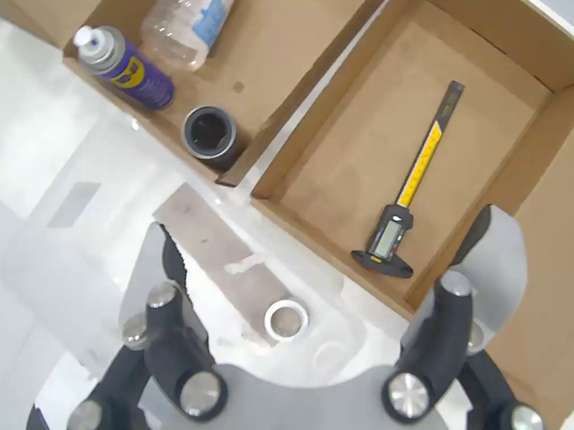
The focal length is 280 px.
Query: For a narrow frame that holds only half the photo, right or left, which half should go in so the caliper is excluded?
Result: left
Query: If this photo were rotated 180 degrees, which side of the socket would the caliper be on: right or left?
Result: left
